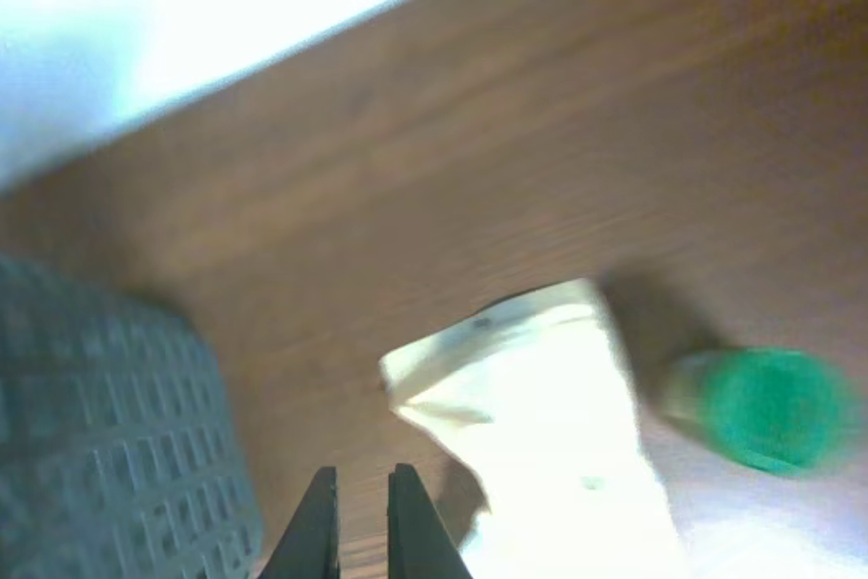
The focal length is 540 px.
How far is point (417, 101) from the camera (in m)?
0.422
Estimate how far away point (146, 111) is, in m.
0.470
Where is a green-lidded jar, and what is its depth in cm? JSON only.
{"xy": [764, 399], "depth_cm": 27.6}
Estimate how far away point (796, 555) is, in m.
0.335
